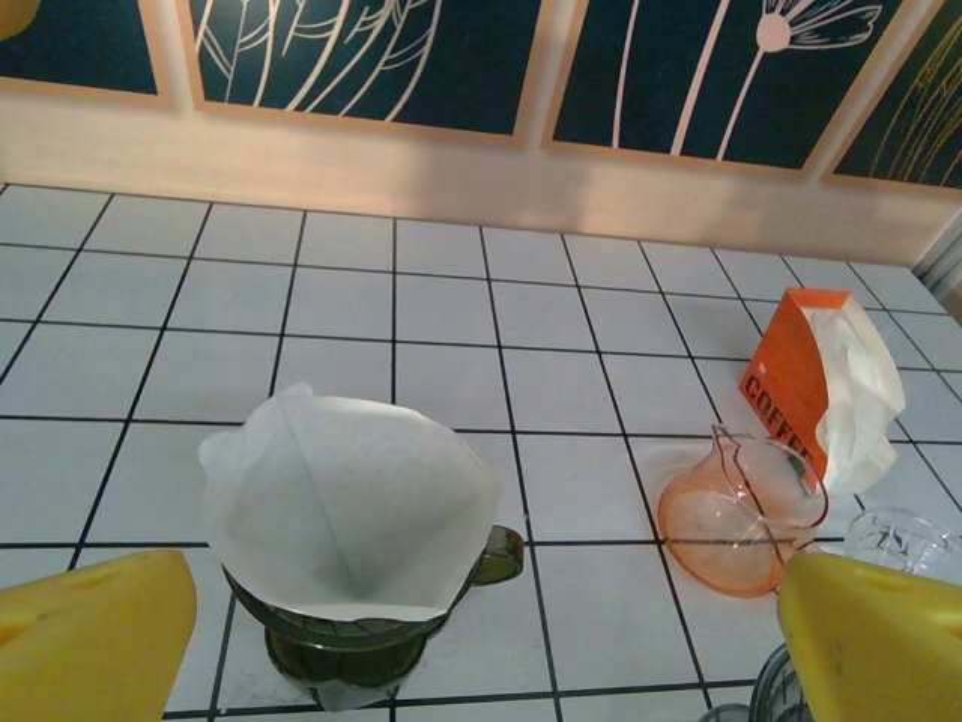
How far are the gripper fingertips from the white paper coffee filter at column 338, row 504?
Approx. 186 mm

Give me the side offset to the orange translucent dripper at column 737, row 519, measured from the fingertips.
Right: 205 mm

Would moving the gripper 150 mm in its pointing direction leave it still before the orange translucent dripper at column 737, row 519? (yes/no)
Yes

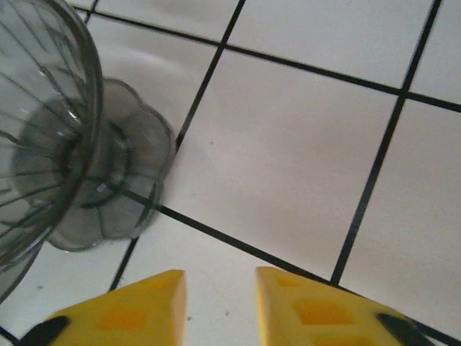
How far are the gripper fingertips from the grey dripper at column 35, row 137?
Approx. 137 mm

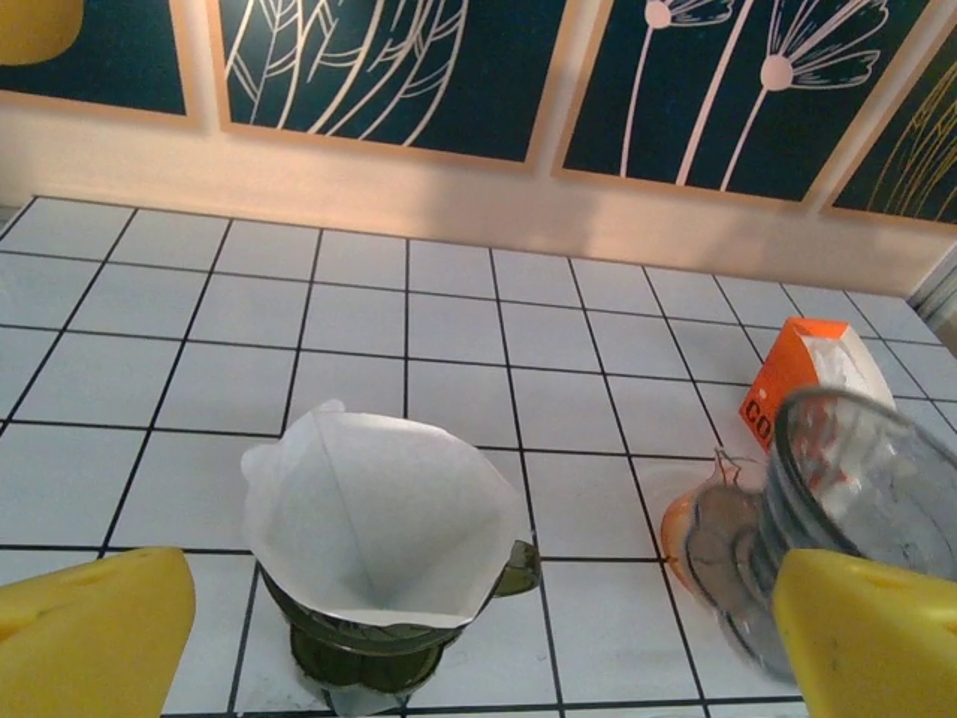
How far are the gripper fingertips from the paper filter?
Approx. 195 mm

